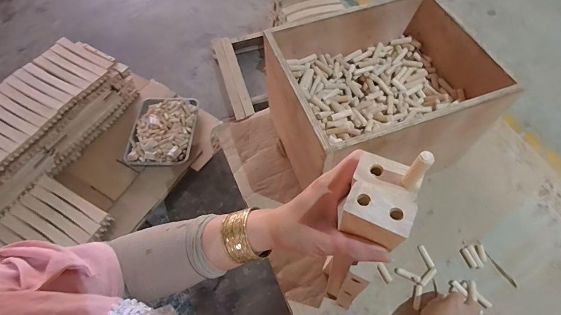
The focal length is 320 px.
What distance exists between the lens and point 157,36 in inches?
83.95

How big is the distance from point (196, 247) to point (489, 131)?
68.1 cm

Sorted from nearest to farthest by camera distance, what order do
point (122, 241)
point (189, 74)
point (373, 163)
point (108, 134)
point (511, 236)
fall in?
point (373, 163) → point (122, 241) → point (511, 236) → point (108, 134) → point (189, 74)

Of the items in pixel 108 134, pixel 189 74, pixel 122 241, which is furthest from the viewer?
pixel 189 74

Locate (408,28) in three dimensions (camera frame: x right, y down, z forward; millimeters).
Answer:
(258, -261, 642)

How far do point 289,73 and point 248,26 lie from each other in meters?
1.868

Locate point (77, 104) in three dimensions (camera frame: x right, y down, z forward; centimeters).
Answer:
(-99.8, -26.1, 157.1)

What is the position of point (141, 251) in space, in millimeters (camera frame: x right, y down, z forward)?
(-155, 104, 355)

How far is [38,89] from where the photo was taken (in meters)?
1.635

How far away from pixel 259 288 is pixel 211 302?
21.7cm

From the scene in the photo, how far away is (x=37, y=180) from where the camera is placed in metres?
1.488

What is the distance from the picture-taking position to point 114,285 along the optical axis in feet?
1.088

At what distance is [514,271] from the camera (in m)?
0.555

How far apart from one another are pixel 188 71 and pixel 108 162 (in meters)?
0.751

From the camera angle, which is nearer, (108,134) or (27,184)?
(27,184)

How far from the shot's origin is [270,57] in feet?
1.911

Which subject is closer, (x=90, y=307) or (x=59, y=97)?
(x=90, y=307)

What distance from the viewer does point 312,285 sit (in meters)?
0.559

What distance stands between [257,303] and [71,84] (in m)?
1.411

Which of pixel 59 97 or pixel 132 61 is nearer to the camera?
pixel 59 97

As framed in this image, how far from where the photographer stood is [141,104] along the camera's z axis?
5.794 ft

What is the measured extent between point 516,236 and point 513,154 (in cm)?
18.7

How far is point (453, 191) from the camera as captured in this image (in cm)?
62.9
